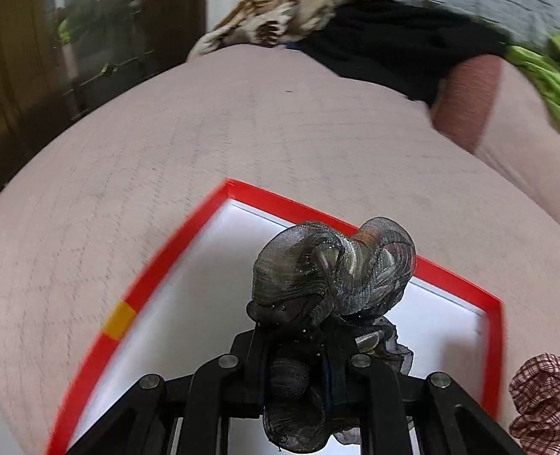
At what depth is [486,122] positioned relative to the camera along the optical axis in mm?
335

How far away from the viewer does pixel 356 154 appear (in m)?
0.302

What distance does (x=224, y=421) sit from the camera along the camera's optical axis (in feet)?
0.185

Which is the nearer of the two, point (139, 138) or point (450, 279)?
point (450, 279)

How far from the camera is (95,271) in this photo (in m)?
0.180

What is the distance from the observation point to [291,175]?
0.265 meters

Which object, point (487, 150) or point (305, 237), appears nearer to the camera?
point (305, 237)

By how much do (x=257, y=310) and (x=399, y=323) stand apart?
0.126m

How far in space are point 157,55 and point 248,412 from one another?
3.300 feet

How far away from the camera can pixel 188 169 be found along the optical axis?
26.0 cm

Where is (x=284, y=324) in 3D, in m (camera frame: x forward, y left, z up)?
(0.096, -0.001, -0.037)

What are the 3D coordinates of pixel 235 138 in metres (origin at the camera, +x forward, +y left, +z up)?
(0.299, 0.054, 0.108)

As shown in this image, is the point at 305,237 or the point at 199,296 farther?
the point at 199,296

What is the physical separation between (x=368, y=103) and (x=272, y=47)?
307 millimetres

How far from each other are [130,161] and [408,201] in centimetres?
32.3

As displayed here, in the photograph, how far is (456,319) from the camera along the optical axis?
17.2 cm

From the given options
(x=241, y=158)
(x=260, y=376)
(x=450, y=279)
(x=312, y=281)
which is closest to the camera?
(x=260, y=376)

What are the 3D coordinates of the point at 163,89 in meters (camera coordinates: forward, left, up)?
(0.391, 0.213, 0.251)

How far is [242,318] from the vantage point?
17.0 cm

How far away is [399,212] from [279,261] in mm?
193

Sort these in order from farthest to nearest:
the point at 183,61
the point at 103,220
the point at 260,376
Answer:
the point at 183,61 → the point at 103,220 → the point at 260,376

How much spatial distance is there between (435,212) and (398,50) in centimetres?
36.3

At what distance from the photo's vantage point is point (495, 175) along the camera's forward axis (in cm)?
35.6
